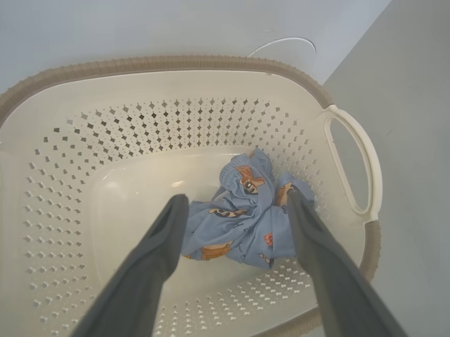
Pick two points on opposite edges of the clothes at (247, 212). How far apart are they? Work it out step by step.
Real size ~ 12.9 cm
Edges: (233, 259), (266, 155)
Size in the image = sqrt((266 - 233)**2 + (259 - 155)**2) = 109 px
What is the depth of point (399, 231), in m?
0.361
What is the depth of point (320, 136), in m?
0.254
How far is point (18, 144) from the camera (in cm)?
18.6
